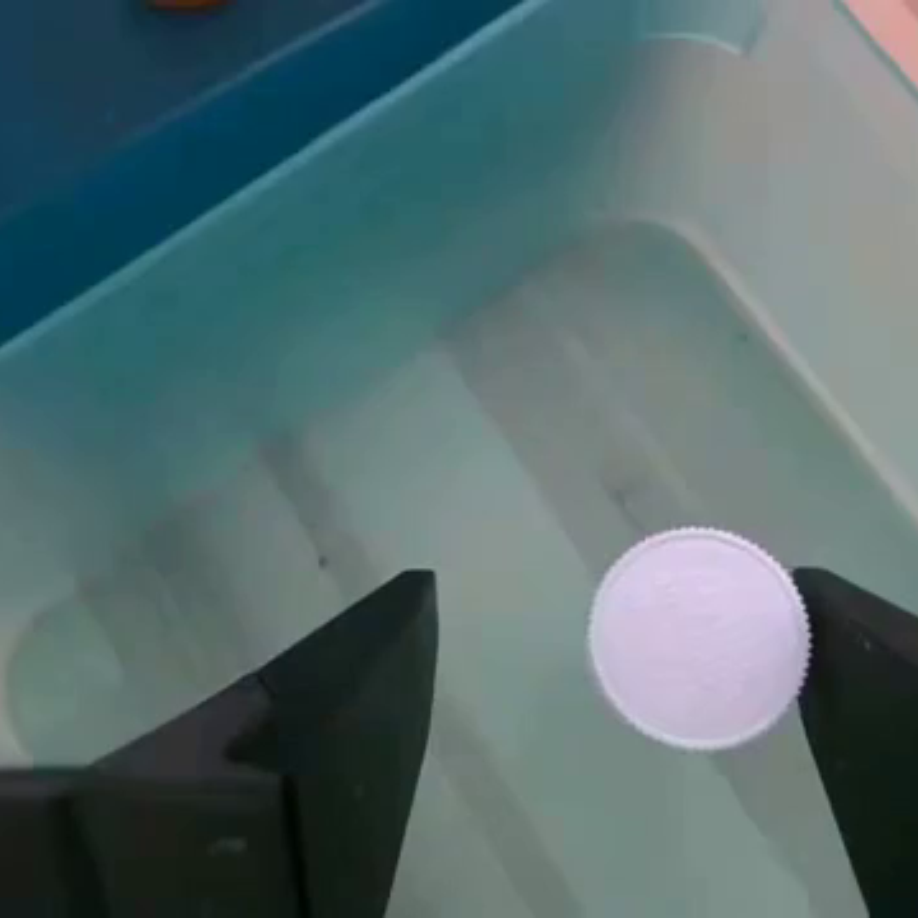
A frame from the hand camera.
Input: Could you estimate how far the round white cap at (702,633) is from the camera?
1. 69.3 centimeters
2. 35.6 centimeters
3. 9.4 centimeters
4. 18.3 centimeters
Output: 3
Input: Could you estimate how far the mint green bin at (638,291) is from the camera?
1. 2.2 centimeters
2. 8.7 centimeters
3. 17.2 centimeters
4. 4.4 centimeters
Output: 3
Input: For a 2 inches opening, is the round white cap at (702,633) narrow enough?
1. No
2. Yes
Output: 2
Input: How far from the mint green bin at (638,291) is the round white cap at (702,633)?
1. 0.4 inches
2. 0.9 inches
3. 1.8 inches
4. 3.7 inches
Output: 4
